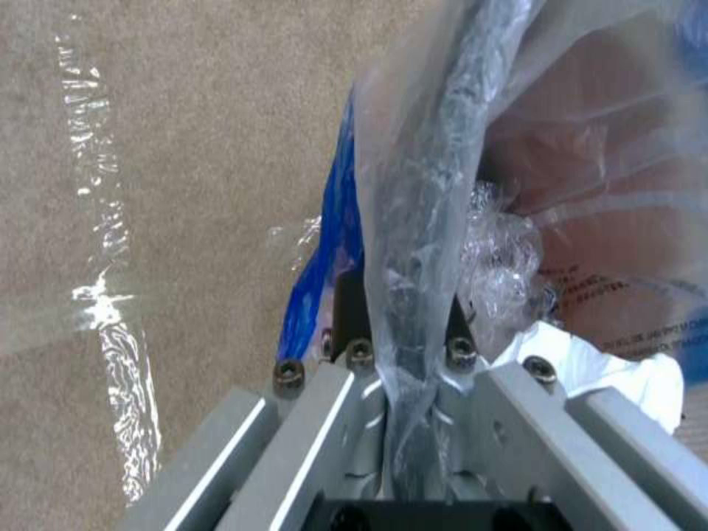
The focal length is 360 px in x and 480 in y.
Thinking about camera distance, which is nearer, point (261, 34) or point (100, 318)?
point (100, 318)

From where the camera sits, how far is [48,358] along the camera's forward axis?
0.345 meters

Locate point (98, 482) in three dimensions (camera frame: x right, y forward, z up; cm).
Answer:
(-24.4, 34.1, -15.7)

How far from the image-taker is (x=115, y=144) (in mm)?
380

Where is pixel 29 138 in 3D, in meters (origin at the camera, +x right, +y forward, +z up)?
(-0.329, 0.363, 0.097)

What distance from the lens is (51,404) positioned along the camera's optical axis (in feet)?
1.121

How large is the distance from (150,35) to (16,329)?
0.265 metres

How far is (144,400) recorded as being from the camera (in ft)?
1.180

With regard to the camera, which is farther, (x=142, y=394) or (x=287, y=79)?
(x=287, y=79)

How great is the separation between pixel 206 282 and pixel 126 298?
7.8 centimetres

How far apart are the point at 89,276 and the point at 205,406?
0.153 metres

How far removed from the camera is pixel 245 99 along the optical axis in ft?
1.372

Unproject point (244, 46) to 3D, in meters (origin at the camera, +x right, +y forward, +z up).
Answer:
(-0.129, 0.426, 0.195)

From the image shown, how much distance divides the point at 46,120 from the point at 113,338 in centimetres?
18.3

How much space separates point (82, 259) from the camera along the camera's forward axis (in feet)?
1.184

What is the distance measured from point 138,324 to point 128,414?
0.221 ft

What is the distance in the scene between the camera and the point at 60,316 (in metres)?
0.351

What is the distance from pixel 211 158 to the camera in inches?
15.80

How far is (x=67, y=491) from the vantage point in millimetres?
335

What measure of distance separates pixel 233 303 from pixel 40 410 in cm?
19.0
